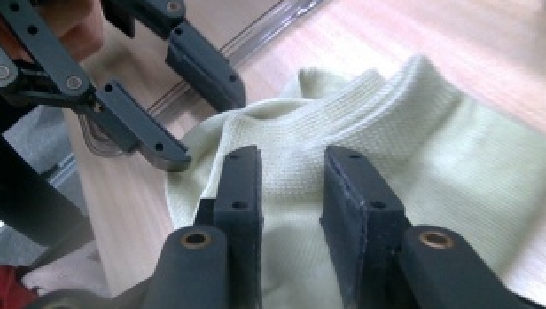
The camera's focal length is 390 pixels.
Input: Please tell me the depth of the point at (373, 272) as seen from the camera. (Unit: millimetres)
Output: About 74 mm.
Input: So how far away from us is the point at (268, 162) in this picture? (Unit: millimetres)
Output: It's 117 mm away.
Input: Please report the distance between the lens and the point at (32, 100). (Unit: millimetres)
Output: That's 129 mm.
Input: the point at (387, 47) vs the point at (29, 158), which is further away
Output: The point at (29, 158) sits farther back.
Input: Could you tell me how far apart the point at (373, 272) and the point at (387, 47) really are? (Unit: millimetres)
Output: Approximately 113 mm.
Input: Can you tell how far the point at (472, 109) is from the camera? (Unit: millimetres)
Output: That's 108 mm.
Input: What's the camera depth reading for the point at (286, 235)? (Unit: millimetres)
Output: Its depth is about 102 mm.
